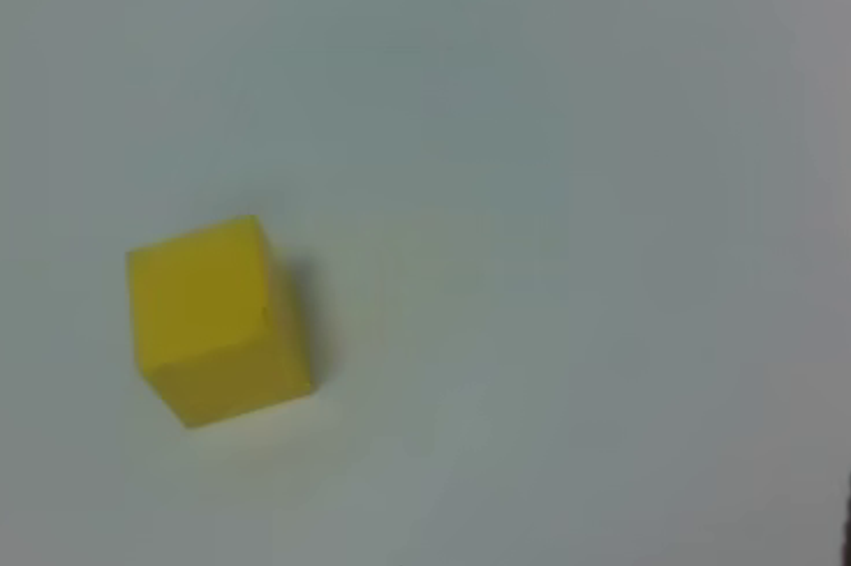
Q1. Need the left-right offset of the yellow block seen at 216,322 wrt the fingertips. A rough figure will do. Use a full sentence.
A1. Taken left-right from the claw, the yellow block seen at 216,322 is located 0.02 m to the left.

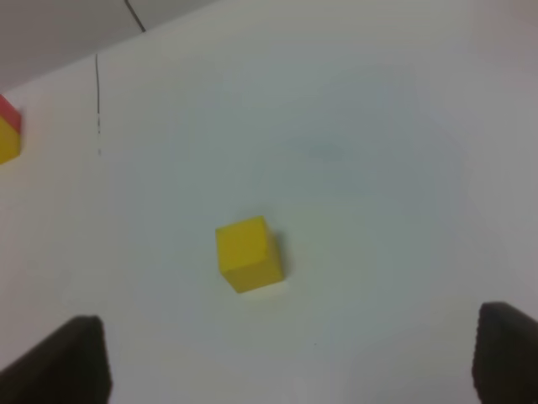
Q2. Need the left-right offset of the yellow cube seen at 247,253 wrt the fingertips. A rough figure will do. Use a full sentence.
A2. Taken left-right from the claw, the yellow cube seen at 247,253 is located 0.02 m to the left.

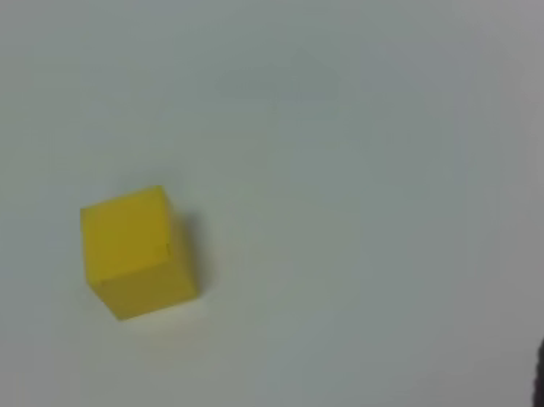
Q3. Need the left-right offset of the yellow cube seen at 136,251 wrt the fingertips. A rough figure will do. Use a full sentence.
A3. Taken left-right from the claw, the yellow cube seen at 136,251 is located 0.02 m to the left.

